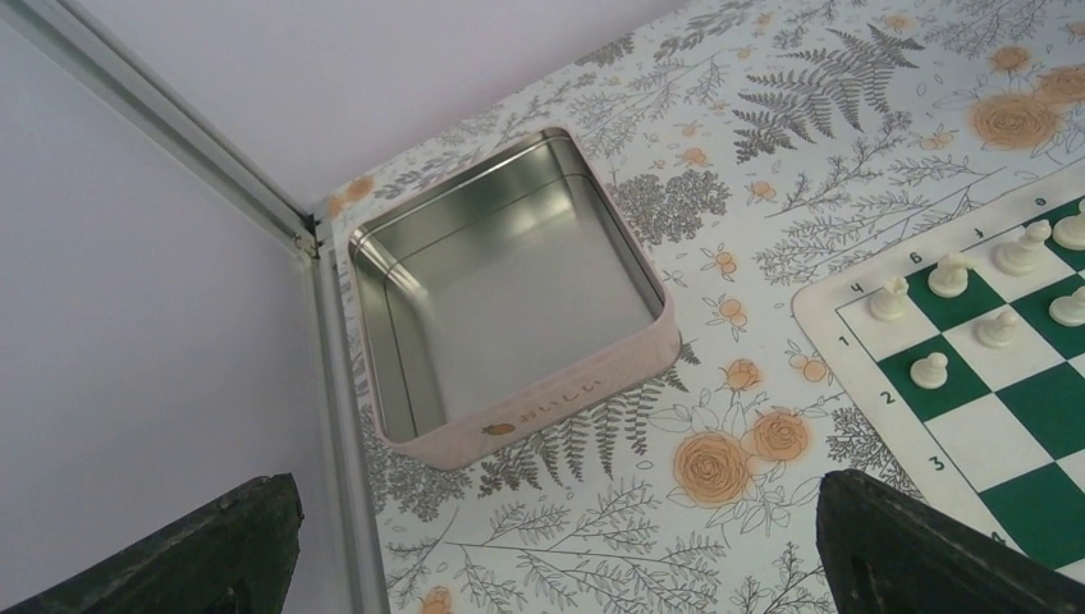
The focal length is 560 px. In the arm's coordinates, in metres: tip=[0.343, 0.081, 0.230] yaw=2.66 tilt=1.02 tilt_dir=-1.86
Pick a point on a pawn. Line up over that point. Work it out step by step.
Pawn: at (928, 371)
Going straight down, the gripper lands at: (694, 596)
Gap right in the image ≈ 0.133 m
Gap up in the image ≈ 0.098 m
Image right, in the arm's axes = (cos(yaw), sin(yaw)) = (cos(2.66), sin(2.66)) = (-0.886, 0.463)
Image up, in the arm's axes = (-sin(yaw), cos(yaw)) = (-0.463, -0.886)
Move = gap right × image right + gap up × image up = 0.133 × (-0.886, 0.463) + 0.098 × (-0.463, -0.886) = (-0.163, -0.025) m
Target = tip + move = (0.343, 0.081) + (-0.163, -0.025) = (0.180, 0.056) m
Length of the move = √((-0.163)² + (-0.025)²) = 0.165 m
Lined up to begin with (within 0.02 m)? 0.165 ≥ 0.02, so no
